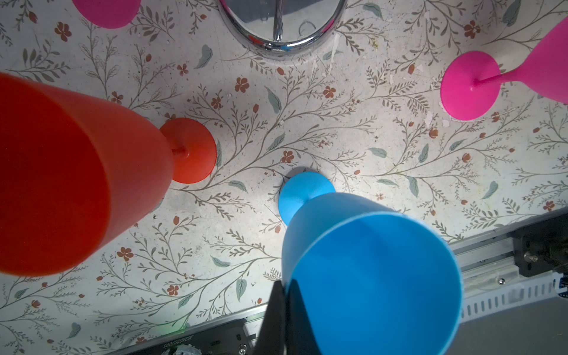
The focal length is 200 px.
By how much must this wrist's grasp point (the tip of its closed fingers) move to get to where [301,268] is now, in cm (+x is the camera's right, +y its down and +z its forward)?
(1.2, 1.0, 4.7)

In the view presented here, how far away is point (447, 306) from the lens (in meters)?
0.09

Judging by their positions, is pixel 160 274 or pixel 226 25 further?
pixel 160 274

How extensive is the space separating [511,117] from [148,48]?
449 millimetres

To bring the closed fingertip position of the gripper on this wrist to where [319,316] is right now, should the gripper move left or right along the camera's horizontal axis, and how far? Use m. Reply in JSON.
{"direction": "right", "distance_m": 0.021}

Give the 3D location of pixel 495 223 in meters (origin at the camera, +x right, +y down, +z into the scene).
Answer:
(0.299, 0.061, 0.281)

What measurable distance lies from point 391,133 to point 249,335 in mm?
330

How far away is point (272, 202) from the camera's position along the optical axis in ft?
0.85

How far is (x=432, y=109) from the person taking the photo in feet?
0.82

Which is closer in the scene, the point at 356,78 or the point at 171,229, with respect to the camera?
the point at 356,78

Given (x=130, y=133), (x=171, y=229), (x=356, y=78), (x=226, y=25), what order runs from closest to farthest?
(x=130, y=133) → (x=226, y=25) → (x=356, y=78) → (x=171, y=229)

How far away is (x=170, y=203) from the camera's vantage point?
0.833ft

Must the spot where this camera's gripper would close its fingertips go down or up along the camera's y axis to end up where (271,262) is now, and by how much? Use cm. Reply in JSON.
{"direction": "down", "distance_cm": 5.9}

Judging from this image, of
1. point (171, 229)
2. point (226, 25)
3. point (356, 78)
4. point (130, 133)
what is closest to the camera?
point (130, 133)

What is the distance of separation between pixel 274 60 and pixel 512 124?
12.38 inches

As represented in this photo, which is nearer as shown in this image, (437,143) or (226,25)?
(226,25)

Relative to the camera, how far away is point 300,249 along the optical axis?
84 millimetres

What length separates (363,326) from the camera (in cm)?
11.9

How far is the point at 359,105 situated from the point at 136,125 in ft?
0.74

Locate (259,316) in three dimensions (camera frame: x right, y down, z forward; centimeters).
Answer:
(-3.5, 18.9, 28.9)

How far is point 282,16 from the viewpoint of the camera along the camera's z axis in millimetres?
209

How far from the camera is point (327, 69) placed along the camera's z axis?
0.772ft

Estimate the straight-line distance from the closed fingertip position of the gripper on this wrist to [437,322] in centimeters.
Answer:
7.6

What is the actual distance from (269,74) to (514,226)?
0.39m

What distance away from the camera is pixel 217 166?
24.9 centimetres

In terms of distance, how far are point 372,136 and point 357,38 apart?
108 mm

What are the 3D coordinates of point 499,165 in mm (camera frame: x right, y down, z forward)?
(288, -15, 266)
